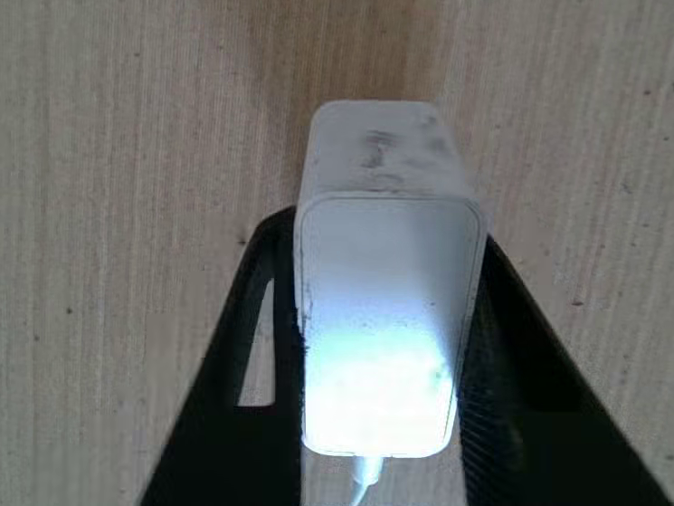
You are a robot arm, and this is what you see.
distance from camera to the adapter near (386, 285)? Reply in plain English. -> It's 98 mm away.
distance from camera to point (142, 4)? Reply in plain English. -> It's 153 mm away.
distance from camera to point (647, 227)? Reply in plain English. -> It's 162 mm away.
